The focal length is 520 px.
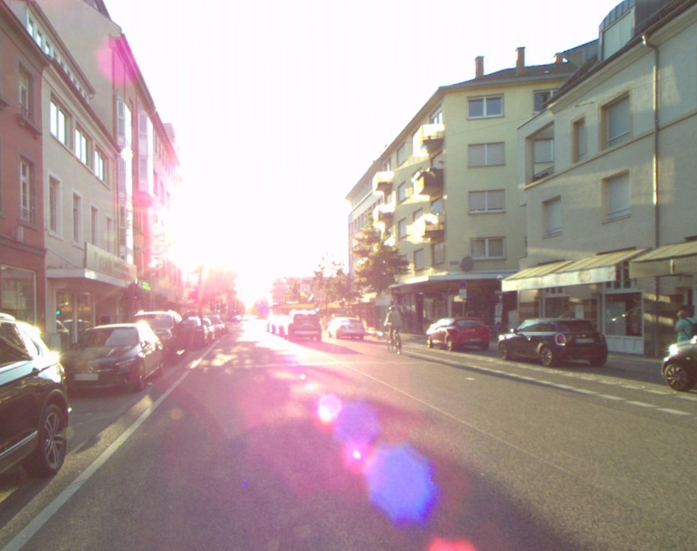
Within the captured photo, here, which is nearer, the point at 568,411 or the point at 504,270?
the point at 568,411

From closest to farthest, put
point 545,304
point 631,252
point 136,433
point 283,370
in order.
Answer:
point 136,433
point 283,370
point 631,252
point 545,304

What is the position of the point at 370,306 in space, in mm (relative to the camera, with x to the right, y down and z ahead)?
(2011, 3497, 57834)

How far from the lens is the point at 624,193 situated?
20.8 metres

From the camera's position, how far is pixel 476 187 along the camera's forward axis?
36.0m

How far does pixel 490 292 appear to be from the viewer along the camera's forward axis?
3549 centimetres

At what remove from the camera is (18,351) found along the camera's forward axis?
183 inches

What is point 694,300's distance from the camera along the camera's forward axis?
17442 millimetres

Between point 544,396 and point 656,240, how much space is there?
35.1 feet

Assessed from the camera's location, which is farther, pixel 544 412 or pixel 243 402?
pixel 243 402

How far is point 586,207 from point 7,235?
67.8ft

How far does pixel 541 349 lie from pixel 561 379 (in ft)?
9.14

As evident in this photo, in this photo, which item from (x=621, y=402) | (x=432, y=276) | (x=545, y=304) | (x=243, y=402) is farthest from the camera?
(x=432, y=276)

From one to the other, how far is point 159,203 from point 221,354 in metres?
21.6

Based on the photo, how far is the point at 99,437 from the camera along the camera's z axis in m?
6.80

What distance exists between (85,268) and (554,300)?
21.1 metres

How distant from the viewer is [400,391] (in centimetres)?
1048

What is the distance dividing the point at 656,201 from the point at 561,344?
21.8ft

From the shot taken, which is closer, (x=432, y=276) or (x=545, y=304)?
(x=545, y=304)

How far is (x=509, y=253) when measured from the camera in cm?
3563

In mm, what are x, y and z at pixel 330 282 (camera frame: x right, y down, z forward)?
(-2361, 926, 57083)

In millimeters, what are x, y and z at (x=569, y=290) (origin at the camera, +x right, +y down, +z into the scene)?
(8939, 724, 23270)

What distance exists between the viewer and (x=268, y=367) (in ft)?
50.5
